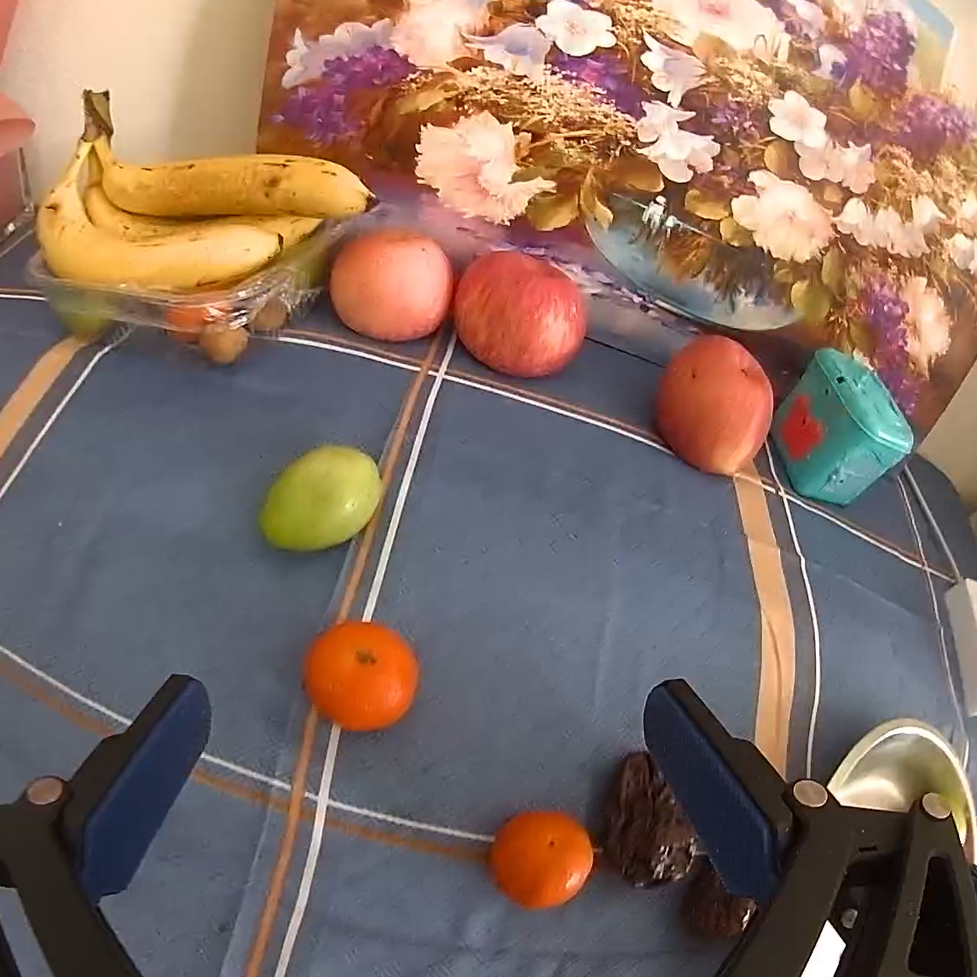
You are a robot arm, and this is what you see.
A person facing toward the camera: which side of the green oval fruit located at <326, 493> is the floral painting located at <704, 135> on for them, right or left? Format: JSON
Answer: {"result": "left"}
To make the floral painting located at <704, 135> bump the green oval fruit located at <326, 493> by a sideways shove, should the shove go leftward or rightward, as the camera sees it? Format: JSON
Answer: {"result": "leftward"}
